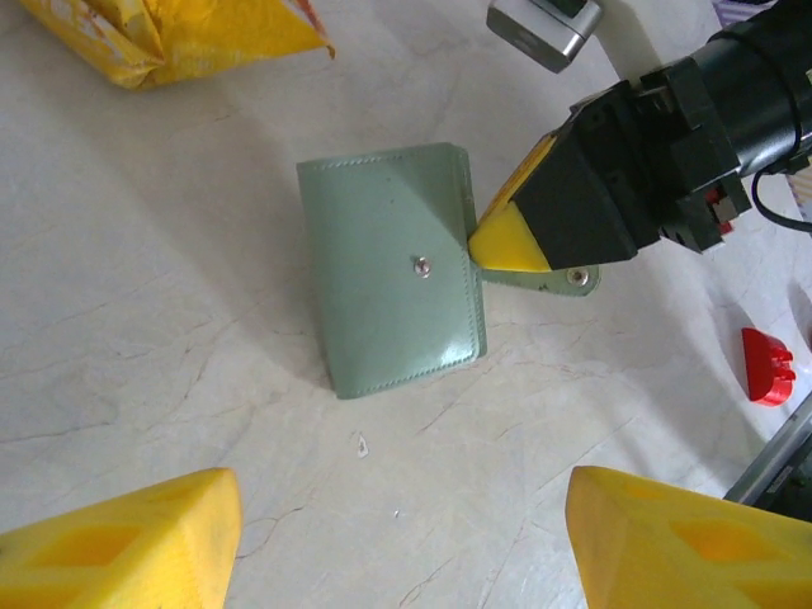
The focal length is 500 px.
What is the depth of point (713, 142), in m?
0.168
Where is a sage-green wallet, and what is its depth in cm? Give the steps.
Position in the image: (390, 215)
Edge pixels: (381, 153), (412, 380)
Apparent size = √((412 - 381)² + (380 - 153)²) = 229 px
Actual size ≈ 10.1 cm
Distance = focal length · actual size / apparent size = 500 · 10.1 / 229 = 22.1 cm
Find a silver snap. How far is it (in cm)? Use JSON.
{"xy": [421, 265], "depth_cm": 22.2}
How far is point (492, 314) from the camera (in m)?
0.289
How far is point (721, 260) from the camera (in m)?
0.437
